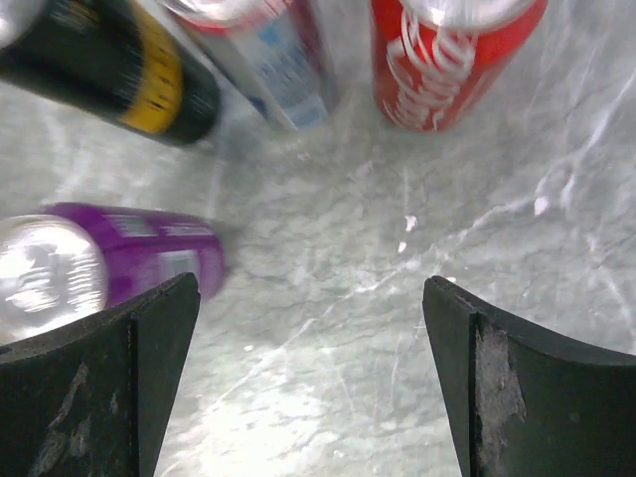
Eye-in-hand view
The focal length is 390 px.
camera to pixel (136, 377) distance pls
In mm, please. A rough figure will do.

98

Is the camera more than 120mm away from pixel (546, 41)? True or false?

True.

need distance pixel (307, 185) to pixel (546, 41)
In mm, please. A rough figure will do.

169

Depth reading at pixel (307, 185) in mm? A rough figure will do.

250

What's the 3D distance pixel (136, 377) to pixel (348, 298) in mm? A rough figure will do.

161

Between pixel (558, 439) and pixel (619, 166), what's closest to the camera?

pixel (558, 439)

